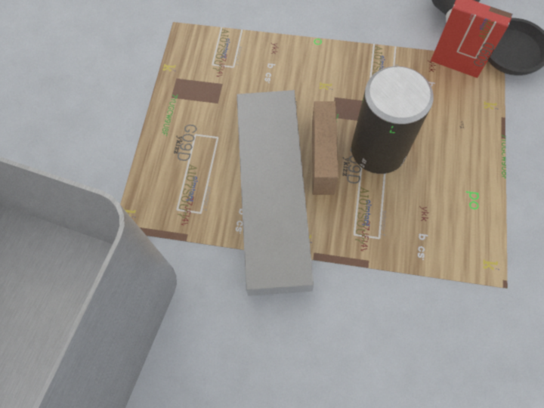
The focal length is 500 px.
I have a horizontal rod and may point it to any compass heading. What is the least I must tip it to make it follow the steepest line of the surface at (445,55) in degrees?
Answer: 90
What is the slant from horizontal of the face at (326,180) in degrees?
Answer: 89
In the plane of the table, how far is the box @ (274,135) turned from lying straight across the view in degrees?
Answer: 86
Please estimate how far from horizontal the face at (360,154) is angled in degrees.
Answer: 90
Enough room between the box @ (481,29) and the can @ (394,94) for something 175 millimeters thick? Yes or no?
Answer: No
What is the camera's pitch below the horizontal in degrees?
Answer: 68
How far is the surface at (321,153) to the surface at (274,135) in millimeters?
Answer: 64
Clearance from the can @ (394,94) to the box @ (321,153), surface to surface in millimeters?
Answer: 21
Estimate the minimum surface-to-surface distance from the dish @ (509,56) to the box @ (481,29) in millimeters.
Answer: 6
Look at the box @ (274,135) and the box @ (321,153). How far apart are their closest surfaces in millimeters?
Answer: 11
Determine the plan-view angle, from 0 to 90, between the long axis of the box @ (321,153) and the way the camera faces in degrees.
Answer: 5
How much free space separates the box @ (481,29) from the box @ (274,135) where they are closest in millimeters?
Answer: 185
